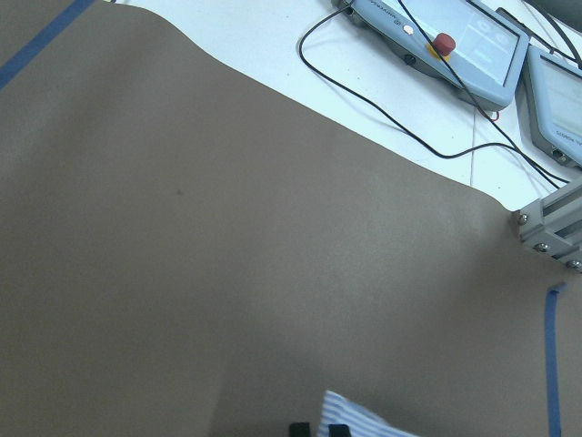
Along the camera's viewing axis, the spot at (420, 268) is 11 in out.
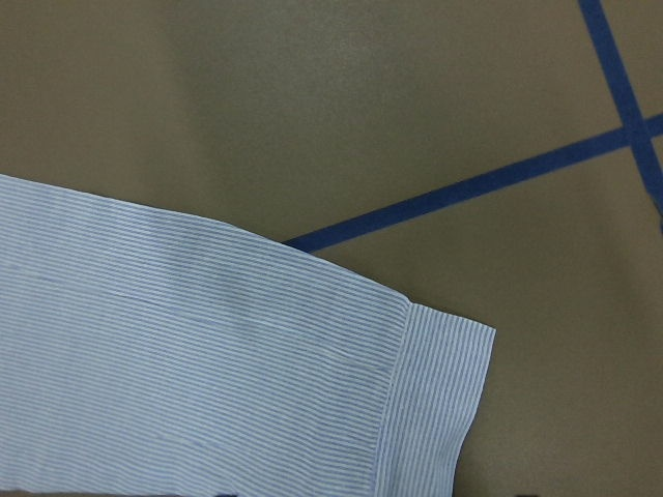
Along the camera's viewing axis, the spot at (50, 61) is 11 in out.
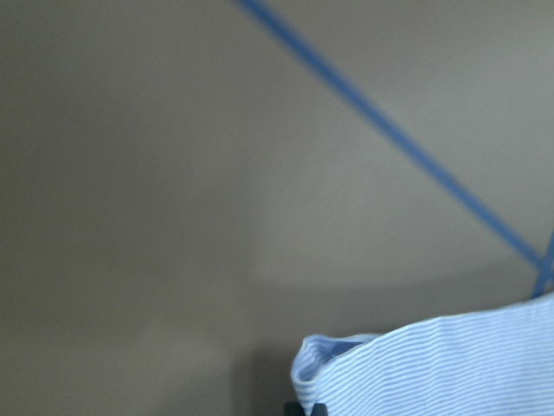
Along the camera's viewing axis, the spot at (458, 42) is 11 in out.
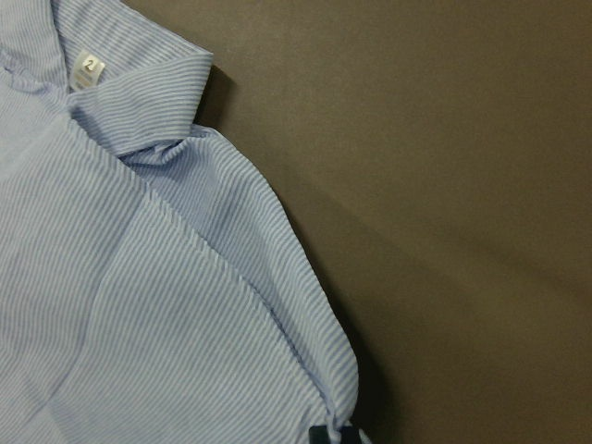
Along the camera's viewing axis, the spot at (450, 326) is 7 in out.
